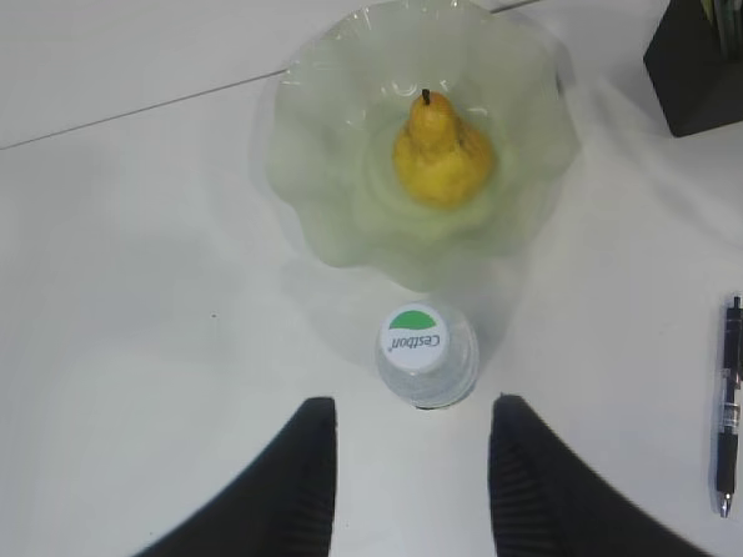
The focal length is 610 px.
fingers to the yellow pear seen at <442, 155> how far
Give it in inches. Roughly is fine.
Straight-line range from the fingertips to the yellow pear seen at <442, 155>: 12 in.
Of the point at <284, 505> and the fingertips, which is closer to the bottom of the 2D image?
The point at <284, 505> is nearer the bottom of the 2D image than the fingertips.
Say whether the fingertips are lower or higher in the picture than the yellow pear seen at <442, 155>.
In the picture, the fingertips appear lower than the yellow pear seen at <442, 155>.
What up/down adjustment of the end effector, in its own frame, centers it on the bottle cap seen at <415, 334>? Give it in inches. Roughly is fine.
The up/down offset of the bottle cap seen at <415, 334> from the tool axis, in the gripper's own frame, is 2 in down.
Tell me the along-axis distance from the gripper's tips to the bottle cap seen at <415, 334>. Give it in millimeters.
For the fingertips to be even with the bottle cap seen at <415, 334>, the arm must advance 150 mm.
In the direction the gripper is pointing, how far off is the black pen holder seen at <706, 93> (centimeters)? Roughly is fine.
The forward offset of the black pen holder seen at <706, 93> from the gripper's fingertips along the tool axis is 32 cm.
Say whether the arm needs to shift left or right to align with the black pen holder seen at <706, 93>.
In the photo, the black pen holder seen at <706, 93> is found to the right of the gripper.
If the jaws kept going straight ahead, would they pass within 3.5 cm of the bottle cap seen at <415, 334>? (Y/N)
N
